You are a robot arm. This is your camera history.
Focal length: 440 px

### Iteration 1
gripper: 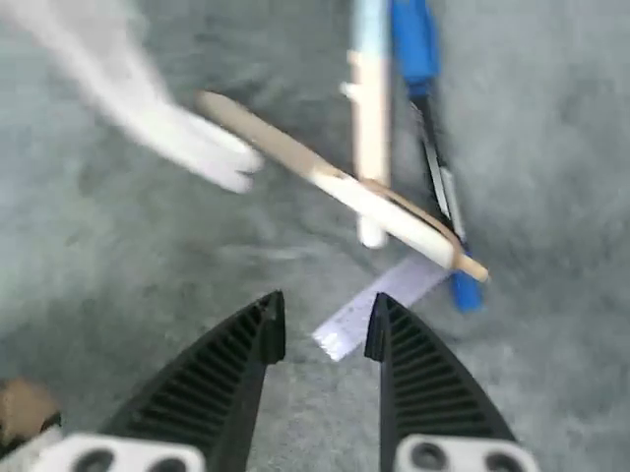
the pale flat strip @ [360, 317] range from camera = 19.6cm

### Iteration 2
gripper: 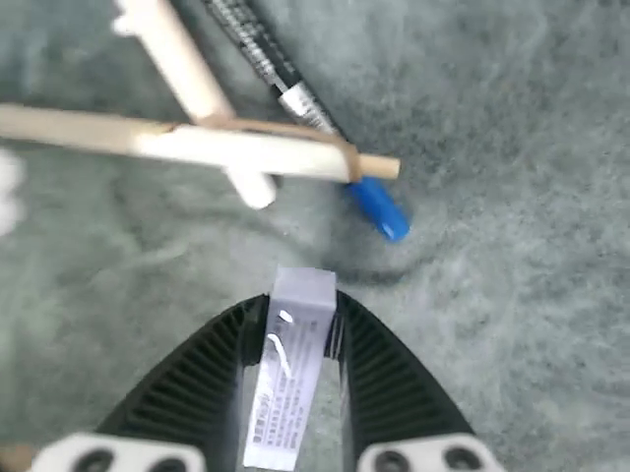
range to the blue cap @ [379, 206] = 15.0cm
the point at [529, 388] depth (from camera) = 18.5cm
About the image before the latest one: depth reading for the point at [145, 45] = 20.3cm
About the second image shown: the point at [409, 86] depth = 14.1cm
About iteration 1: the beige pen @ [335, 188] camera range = 18.2cm
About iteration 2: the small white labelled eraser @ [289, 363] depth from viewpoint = 12.5cm
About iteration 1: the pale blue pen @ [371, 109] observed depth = 18.2cm
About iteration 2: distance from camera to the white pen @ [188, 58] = 13.4cm
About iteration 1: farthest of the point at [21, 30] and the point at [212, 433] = The point at [21, 30]
